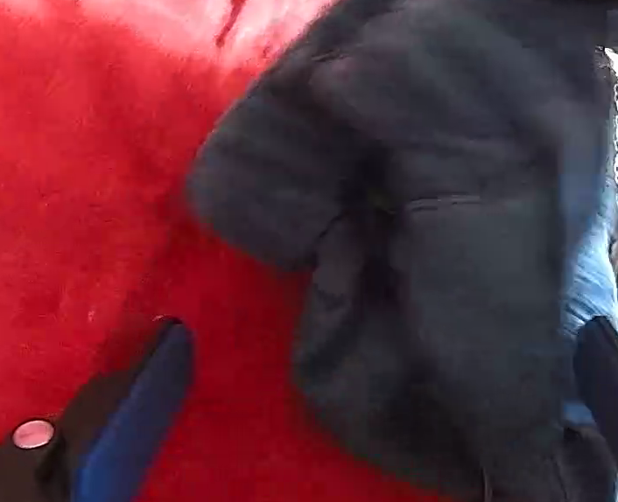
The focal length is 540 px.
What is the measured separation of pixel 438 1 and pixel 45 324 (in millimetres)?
105

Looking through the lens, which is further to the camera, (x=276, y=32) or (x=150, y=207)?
(x=276, y=32)

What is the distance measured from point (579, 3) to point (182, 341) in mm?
108

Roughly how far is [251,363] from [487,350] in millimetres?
55

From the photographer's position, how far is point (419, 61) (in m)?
0.09

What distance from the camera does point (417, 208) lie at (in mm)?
101

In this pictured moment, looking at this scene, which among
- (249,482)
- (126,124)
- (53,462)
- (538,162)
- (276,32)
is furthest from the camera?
(276,32)

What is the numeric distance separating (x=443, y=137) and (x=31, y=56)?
0.11m

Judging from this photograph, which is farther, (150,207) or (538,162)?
(150,207)

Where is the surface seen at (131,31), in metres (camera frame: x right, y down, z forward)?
(-0.057, -0.066, 0.151)

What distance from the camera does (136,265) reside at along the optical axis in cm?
12.3

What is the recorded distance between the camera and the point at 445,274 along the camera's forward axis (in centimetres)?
10.2

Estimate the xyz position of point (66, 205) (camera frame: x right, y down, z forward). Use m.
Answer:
(-0.058, -0.009, 0.120)

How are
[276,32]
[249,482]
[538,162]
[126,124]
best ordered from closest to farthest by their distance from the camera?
[538,162] → [249,482] → [126,124] → [276,32]

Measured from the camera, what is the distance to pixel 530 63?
90 mm

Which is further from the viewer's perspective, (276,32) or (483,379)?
(276,32)

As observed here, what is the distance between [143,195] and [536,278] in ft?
0.31

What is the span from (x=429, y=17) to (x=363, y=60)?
0.01m

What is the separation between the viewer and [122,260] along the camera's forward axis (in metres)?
0.12

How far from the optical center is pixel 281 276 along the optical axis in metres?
0.14

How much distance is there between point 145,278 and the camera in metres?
0.12

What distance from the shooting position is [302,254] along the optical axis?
0.13 meters

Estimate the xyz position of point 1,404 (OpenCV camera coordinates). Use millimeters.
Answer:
(-64, 33, 95)
